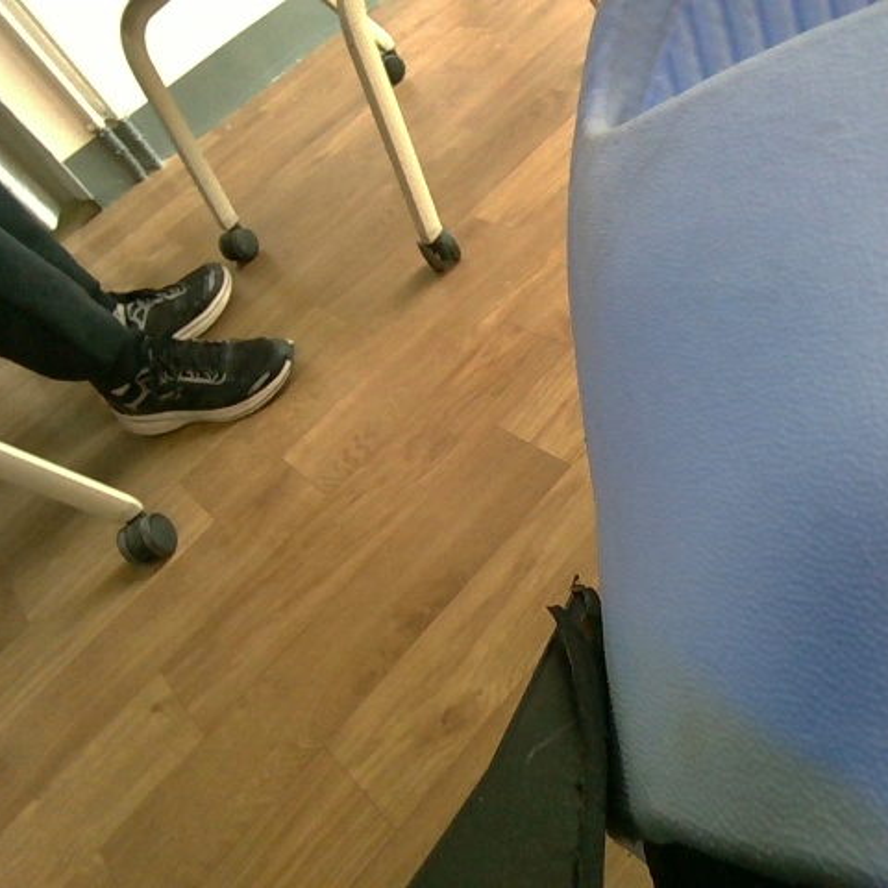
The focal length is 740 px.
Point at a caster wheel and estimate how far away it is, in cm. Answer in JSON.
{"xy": [147, 541], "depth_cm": 80.0}
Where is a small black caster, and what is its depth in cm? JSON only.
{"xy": [237, 245], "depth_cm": 108.9}
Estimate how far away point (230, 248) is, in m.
1.093
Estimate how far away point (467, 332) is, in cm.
90.6
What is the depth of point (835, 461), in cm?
6.2
